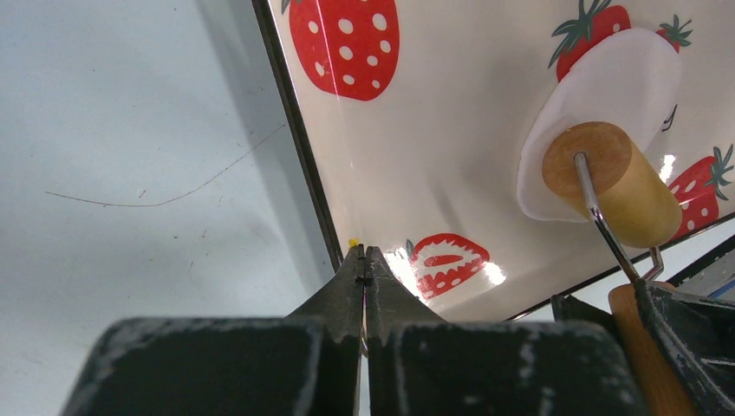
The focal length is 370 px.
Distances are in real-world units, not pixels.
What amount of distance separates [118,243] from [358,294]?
0.374ft

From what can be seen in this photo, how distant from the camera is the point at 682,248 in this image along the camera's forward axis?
32.7cm

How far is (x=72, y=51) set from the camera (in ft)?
0.384

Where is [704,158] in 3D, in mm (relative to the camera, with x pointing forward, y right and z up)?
(243, 220, 33)

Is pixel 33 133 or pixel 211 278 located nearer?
pixel 33 133

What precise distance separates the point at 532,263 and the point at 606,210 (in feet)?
0.275

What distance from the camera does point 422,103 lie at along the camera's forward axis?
166 mm

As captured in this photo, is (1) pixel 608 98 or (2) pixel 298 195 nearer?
(2) pixel 298 195

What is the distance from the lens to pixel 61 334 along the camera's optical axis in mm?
160

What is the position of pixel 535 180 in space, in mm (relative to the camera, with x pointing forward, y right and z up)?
(206, 91, 15)

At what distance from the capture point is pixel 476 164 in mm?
192

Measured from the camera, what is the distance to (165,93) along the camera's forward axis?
5.17 inches

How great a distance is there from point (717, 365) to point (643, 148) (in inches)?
4.93

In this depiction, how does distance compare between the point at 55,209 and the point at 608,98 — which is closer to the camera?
the point at 55,209

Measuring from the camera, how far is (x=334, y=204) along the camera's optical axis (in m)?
0.173

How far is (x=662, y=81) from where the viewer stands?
0.200 metres

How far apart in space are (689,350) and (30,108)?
0.792 ft

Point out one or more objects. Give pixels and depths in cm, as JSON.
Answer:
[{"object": "strawberry tray", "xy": [304, 165], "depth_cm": 16.1}, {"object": "dumpling wrapper", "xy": [620, 82], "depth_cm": 19.2}, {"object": "rolling pin", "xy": [620, 185], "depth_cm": 16.4}]
